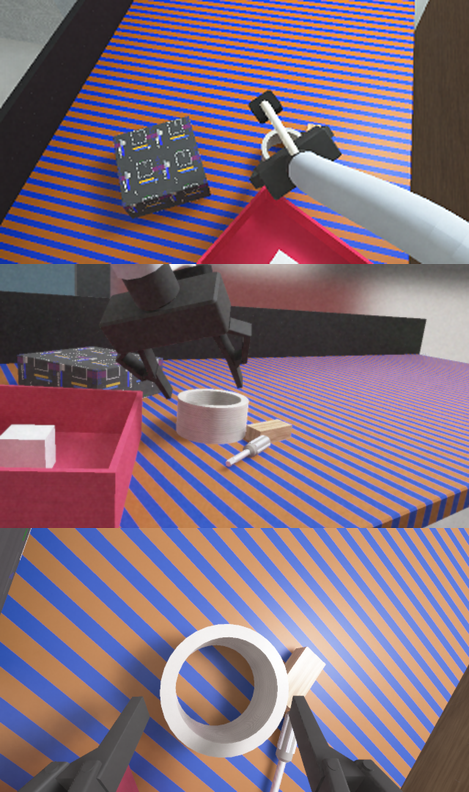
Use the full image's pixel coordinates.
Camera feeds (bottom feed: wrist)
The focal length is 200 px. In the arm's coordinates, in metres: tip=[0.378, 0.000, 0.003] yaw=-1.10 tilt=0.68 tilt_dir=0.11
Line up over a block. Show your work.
Block: pixel (302, 672)
Going straight down, the gripper lands at: (205, 695)
Gap right in the picture ≈ 0.091 m
Gap up in the picture ≈ 0.021 m
Picture right, in the arm's axes = (cos(yaw), sin(yaw)) = (cos(-1.10), sin(-1.10)) = (0.454, -0.891)
Picture up, in the arm's axes = (-sin(yaw), cos(yaw)) = (0.891, 0.454)
Move = gap right × picture right + gap up × picture up = 0.091 × (0.454, -0.891) + 0.021 × (0.891, 0.454) = (0.060, -0.072) m
New position = tip + move = (0.378, 0.000) + (0.060, -0.072) = (0.438, -0.072) m
Distance to move = √(0.060² + (-0.072)²) = 0.094 m
Lined up before the move (within 0.02 m)? 0.094 ≥ 0.02, so no
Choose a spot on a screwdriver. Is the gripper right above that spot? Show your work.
Screwdriver: pixel (284, 751)
Going straight down, the gripper lands at: (205, 695)
Gap right in the picture ≈ 0.073 m
Gap up in the picture ≈ -0.055 m
Picture right, in the arm's axes = (cos(yaw), sin(yaw)) = (cos(-1.10), sin(-1.10)) = (0.454, -0.891)
Picture up, in the arm's axes = (-sin(yaw), cos(yaw)) = (0.891, 0.454)
Move = gap right × picture right + gap up × picture up = 0.073 × (0.454, -0.891) + (-0.055) × (0.891, 0.454) = (-0.016, -0.090) m
New position = tip + move = (0.378, 0.000) + (-0.016, -0.090) = (0.362, -0.090) m
Distance to move = √((-0.016)² + (-0.090)²) = 0.091 m
Lined up (within 0.02 m)? 0.091 ≥ 0.02, so no
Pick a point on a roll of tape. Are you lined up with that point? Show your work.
Roll of tape: pixel (259, 708)
Going straight down, the gripper lands at: (205, 695)
Gap right in the picture ≈ 0.044 m
Gap up in the picture ≈ -0.010 m
Picture right, in the arm's axes = (cos(yaw), sin(yaw)) = (cos(-1.10), sin(-1.10)) = (0.454, -0.891)
Picture up, in the arm's axes = (-sin(yaw), cos(yaw)) = (0.891, 0.454)
Move = gap right × picture right + gap up × picture up = 0.044 × (0.454, -0.891) + (-0.010) × (0.891, 0.454) = (0.011, -0.044) m
New position = tip + move = (0.378, 0.000) + (0.011, -0.044) = (0.389, -0.044) m
Distance to move = √(0.011² + (-0.044)²) = 0.045 m
Lined up (within 0.02 m)? 0.045 ≥ 0.02, so no
